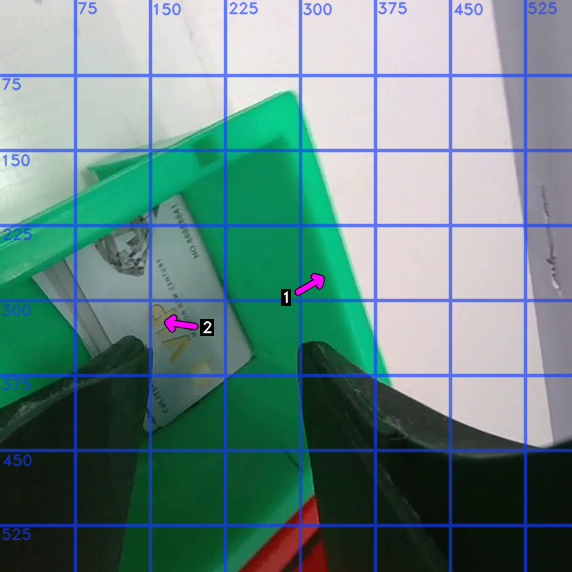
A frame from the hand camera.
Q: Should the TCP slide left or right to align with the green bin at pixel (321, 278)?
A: Right
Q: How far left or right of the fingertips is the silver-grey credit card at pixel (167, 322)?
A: Left: 2.4 cm
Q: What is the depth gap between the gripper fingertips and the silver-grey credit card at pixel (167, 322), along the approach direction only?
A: ~3.0 cm
